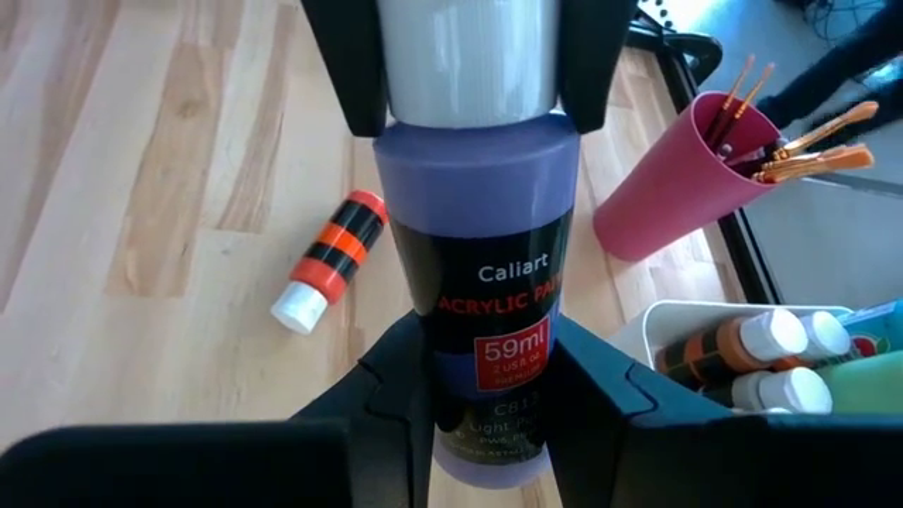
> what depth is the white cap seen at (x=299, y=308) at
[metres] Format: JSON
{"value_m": 0.270}
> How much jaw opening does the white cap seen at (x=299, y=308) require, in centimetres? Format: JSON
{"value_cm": 2.6}
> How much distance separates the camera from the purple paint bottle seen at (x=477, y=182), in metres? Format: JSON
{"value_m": 0.061}
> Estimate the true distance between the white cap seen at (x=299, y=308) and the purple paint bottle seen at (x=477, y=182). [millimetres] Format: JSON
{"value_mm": 232}
